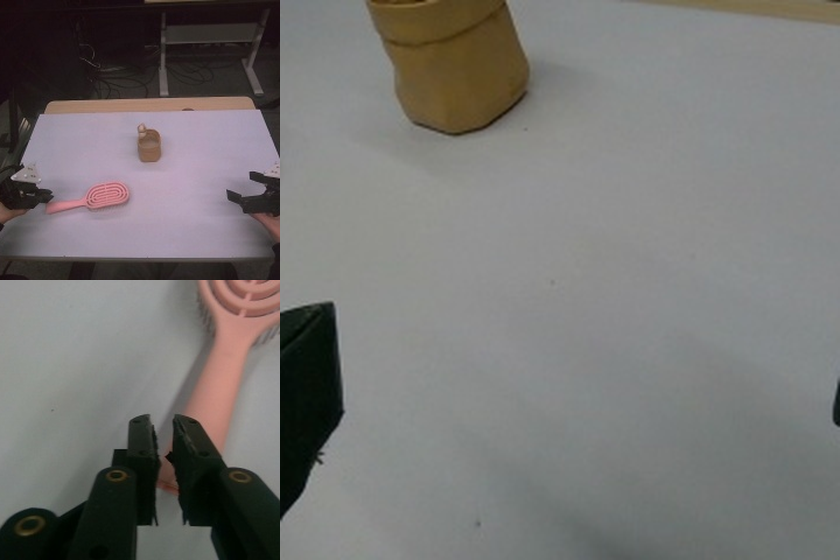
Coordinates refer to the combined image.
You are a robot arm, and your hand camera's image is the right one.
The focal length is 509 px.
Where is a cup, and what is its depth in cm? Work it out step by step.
Position in the image: (451, 59)
Opposite edges: (395, 75), (516, 34)
Span in pixels = √((516 - 395)² + (75 - 34)²) = 128 px
True span ≈ 7.6 cm
Depth = focal length · true span / span in pixels = 509 · 7.6 / 128 = 30.2 cm
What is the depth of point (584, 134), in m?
0.294
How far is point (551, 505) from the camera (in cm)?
15.5
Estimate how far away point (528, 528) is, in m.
0.151
